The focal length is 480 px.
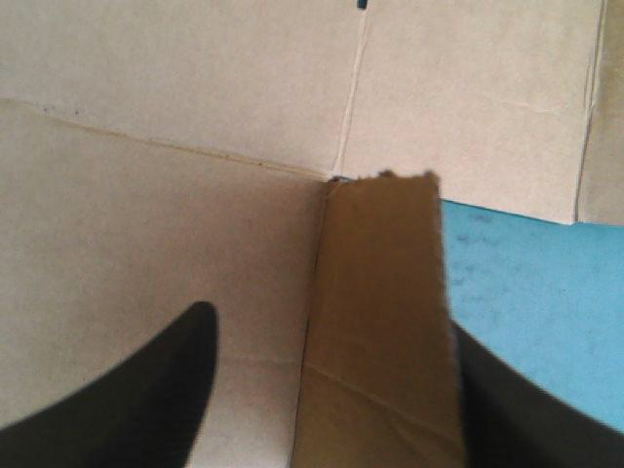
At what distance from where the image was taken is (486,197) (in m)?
0.195

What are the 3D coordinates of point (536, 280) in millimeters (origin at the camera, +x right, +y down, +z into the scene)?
(94, 29, 202)

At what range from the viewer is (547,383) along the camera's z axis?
0.203 m

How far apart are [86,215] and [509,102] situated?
0.165m

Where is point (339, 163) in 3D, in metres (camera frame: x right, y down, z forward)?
(0.011, -0.018, 0.177)

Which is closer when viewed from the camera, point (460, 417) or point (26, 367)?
point (460, 417)

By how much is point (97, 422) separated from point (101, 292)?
93 millimetres

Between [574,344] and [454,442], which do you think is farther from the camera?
[574,344]

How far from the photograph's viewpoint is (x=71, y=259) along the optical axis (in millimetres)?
152

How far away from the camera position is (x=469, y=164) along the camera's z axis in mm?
193

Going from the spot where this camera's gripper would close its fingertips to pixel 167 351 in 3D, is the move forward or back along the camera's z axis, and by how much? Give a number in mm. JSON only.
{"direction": "back", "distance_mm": 30}

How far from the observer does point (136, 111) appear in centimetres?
15.7

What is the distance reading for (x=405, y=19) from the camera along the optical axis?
7.32 inches

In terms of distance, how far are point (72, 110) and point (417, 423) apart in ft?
0.436

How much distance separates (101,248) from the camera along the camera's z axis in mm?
154

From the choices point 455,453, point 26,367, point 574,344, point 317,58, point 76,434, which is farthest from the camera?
point 574,344

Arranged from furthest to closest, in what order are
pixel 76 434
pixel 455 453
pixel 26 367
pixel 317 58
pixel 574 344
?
pixel 574 344
pixel 317 58
pixel 26 367
pixel 455 453
pixel 76 434

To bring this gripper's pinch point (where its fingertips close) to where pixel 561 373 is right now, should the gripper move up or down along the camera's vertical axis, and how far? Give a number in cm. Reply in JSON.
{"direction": "down", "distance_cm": 3.7}

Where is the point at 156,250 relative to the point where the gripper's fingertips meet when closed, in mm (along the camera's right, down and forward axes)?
(-52, -19, 37)

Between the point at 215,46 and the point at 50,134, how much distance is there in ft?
0.196

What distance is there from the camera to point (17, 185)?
147mm

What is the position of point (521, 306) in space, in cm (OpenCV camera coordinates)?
(8.7, 3.9, 20.0)

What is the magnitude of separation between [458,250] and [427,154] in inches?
1.57

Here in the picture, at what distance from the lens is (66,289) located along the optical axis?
15.2 cm

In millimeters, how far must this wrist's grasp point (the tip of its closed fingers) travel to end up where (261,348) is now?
52

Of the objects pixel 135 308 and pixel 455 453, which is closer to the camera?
pixel 455 453

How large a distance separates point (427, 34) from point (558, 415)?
0.152 metres
